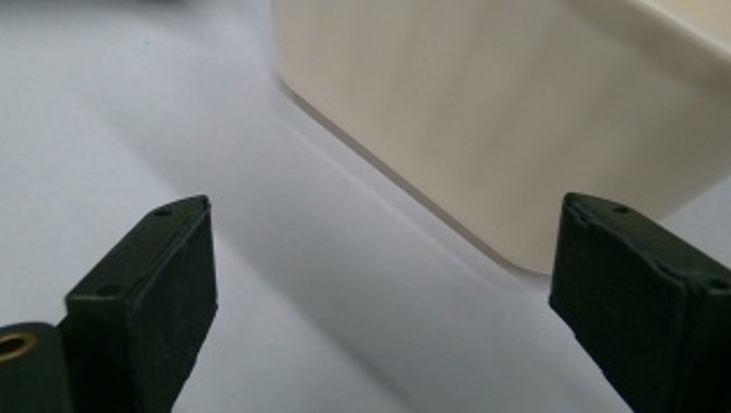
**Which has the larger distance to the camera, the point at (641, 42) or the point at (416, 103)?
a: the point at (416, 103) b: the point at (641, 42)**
a

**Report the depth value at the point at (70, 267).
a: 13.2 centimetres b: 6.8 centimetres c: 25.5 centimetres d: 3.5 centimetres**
a

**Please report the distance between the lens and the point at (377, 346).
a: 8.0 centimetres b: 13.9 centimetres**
b

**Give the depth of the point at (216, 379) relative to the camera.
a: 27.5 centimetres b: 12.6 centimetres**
b

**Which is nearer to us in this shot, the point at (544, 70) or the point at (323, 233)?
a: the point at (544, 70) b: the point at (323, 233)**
a

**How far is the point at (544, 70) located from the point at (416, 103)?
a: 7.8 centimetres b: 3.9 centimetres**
b

